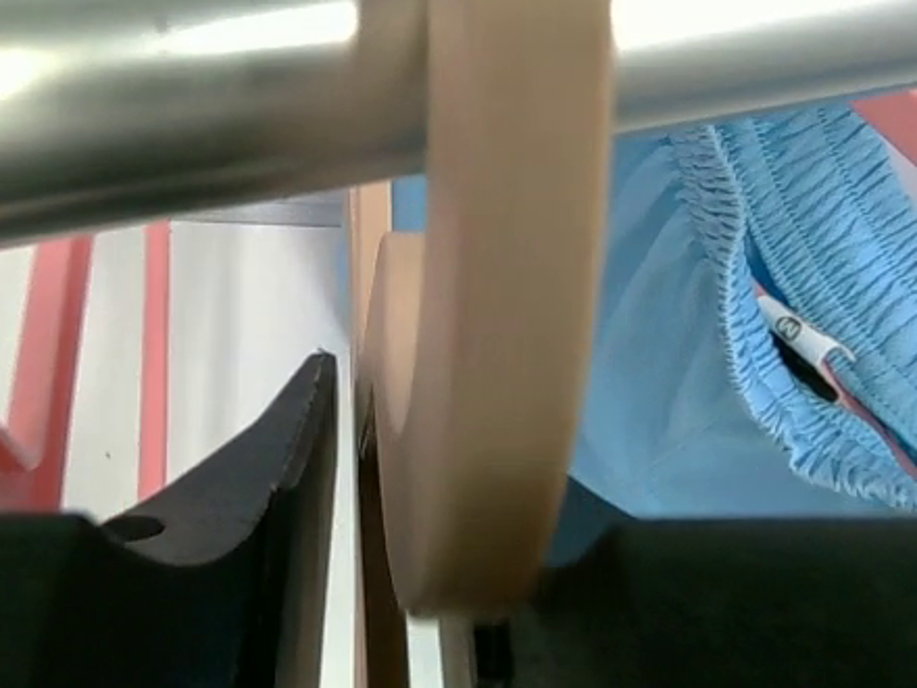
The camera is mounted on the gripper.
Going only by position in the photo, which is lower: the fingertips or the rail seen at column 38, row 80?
the fingertips
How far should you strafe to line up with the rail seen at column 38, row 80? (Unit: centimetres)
left by 2.1 centimetres
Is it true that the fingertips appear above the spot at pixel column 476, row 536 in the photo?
yes
